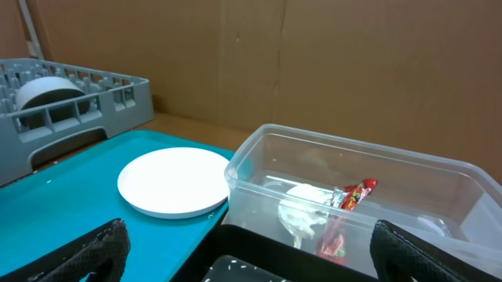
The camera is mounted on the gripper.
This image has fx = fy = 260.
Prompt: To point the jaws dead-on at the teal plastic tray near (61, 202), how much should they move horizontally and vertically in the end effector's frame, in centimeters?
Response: The sideways and vertical offset from the gripper's axis to the teal plastic tray near (61, 202) is 27.3 cm left and 16.3 cm down.

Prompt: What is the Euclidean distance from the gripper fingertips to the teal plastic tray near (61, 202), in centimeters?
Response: The teal plastic tray near (61, 202) sits 38.8 cm from the gripper's fingertips.

